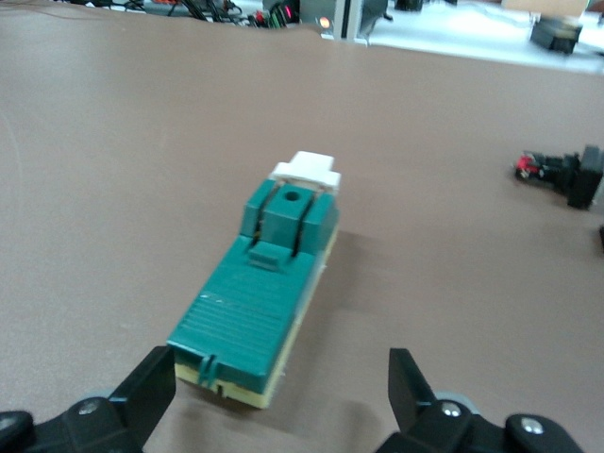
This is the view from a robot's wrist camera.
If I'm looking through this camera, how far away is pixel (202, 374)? The estimated depth of pixel (202, 374) from the camera is 14.3 centimeters.
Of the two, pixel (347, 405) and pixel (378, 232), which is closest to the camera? Of the two, pixel (347, 405) and pixel (378, 232), the one nearest the camera is pixel (347, 405).
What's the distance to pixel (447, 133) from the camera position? Looking through the camera, pixel (447, 133) is about 37.7 centimeters away.
